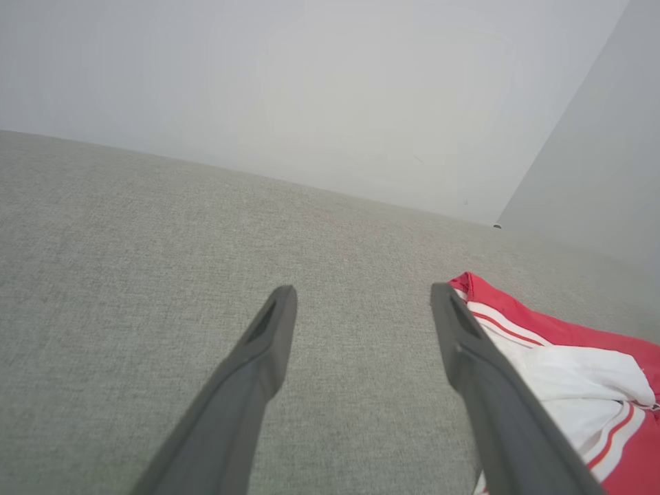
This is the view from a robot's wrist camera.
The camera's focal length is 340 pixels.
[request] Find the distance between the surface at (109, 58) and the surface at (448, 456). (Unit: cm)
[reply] 64.6 cm
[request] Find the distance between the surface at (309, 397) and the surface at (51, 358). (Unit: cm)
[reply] 13.5 cm
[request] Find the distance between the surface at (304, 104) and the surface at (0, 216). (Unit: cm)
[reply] 43.0 cm
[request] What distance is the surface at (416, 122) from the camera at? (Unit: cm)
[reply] 60.5 cm
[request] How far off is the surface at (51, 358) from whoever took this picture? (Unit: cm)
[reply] 18.6 cm
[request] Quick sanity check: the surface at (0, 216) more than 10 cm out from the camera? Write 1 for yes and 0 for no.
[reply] 1
